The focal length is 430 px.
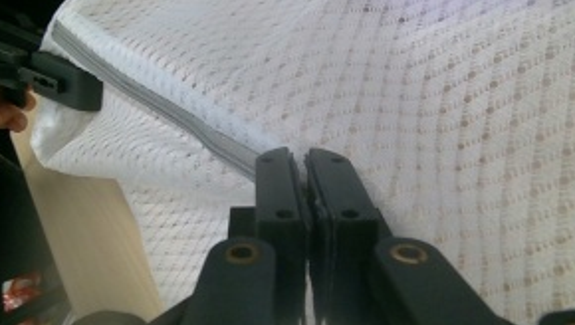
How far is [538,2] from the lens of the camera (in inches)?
5.40

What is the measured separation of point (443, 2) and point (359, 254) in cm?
12.1

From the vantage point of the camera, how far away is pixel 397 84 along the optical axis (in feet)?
0.510

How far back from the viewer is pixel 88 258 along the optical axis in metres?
0.292

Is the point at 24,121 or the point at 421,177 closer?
the point at 421,177

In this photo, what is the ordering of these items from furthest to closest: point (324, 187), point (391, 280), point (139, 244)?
point (139, 244)
point (324, 187)
point (391, 280)

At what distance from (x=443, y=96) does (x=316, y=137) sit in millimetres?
50

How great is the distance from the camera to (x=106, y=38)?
18.0 cm

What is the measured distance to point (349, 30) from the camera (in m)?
0.170

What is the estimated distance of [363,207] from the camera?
7.7 cm

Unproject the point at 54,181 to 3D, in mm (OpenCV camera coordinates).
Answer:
(-201, 16, 359)

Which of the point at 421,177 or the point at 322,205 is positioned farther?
the point at 421,177

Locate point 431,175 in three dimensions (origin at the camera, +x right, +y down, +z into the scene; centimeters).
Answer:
(4.5, 0.4, 13.8)

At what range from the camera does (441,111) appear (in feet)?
0.484

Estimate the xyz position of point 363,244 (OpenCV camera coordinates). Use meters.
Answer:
(0.013, 0.014, 0.074)

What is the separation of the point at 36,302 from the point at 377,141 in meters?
1.597

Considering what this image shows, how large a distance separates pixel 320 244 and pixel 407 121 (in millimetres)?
82

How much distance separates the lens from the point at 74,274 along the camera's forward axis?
0.977 ft

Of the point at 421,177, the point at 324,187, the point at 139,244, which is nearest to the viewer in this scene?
the point at 324,187

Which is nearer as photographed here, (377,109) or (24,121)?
(377,109)

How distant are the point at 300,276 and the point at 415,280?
2.2cm

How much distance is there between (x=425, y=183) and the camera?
137 mm

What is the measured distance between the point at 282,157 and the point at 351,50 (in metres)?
0.080
